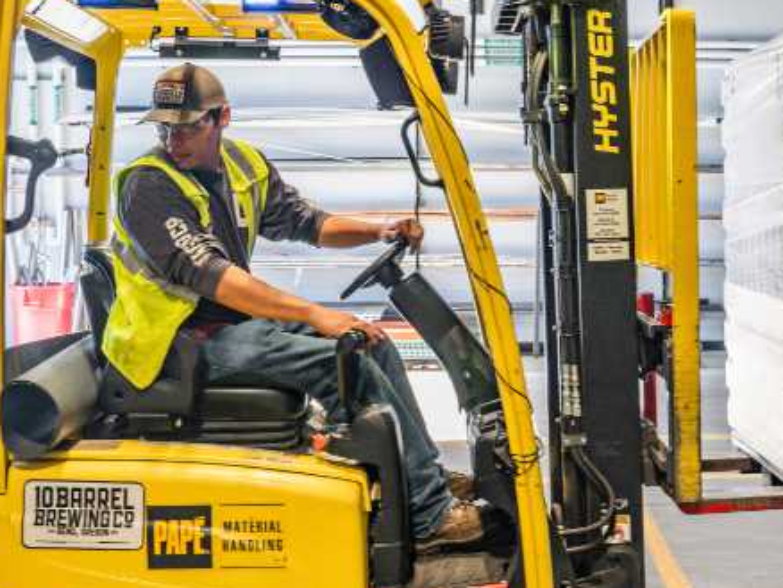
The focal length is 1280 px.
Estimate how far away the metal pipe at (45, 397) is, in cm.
357.0
